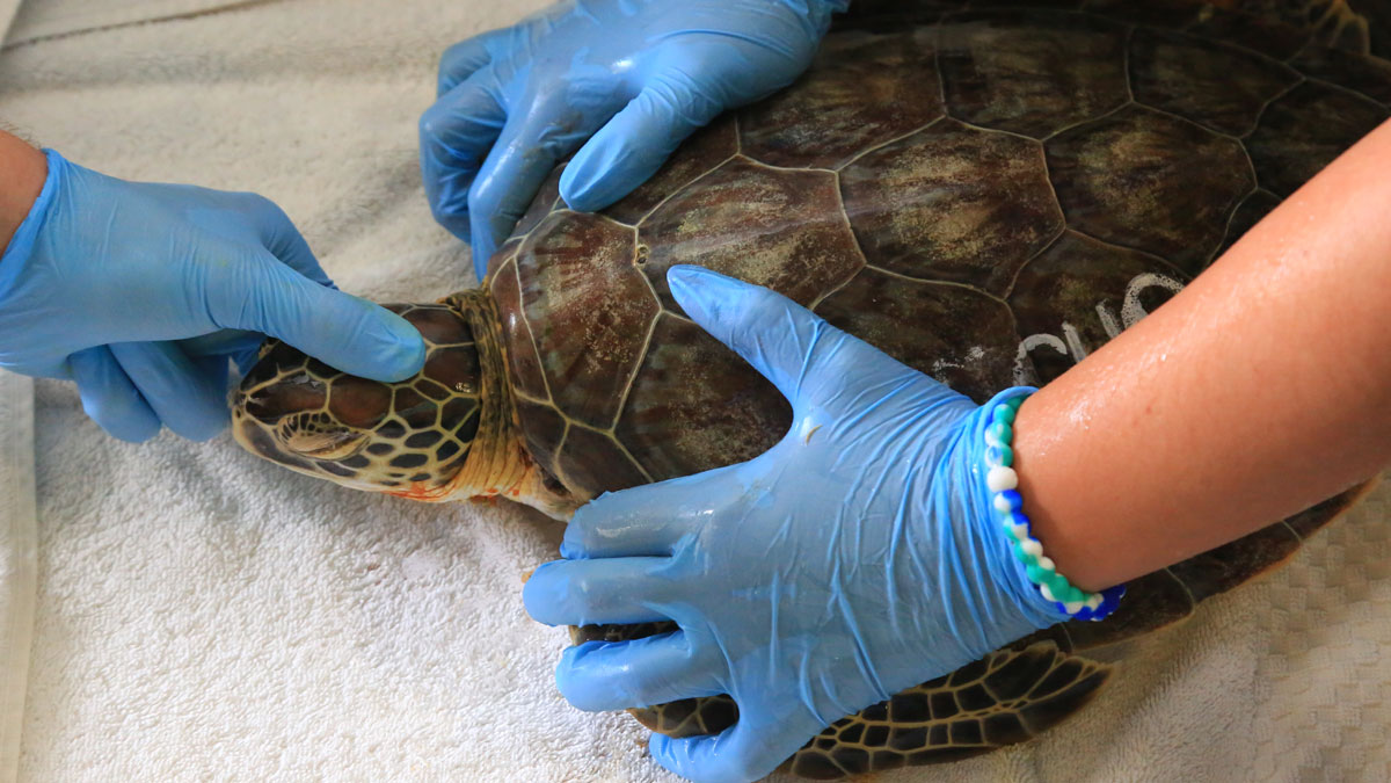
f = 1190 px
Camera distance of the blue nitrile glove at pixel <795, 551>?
39.7 cm
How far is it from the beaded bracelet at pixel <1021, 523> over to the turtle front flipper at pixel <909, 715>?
12.3 cm
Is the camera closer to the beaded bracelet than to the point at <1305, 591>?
yes
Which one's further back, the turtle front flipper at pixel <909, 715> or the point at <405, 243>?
the point at <405, 243>
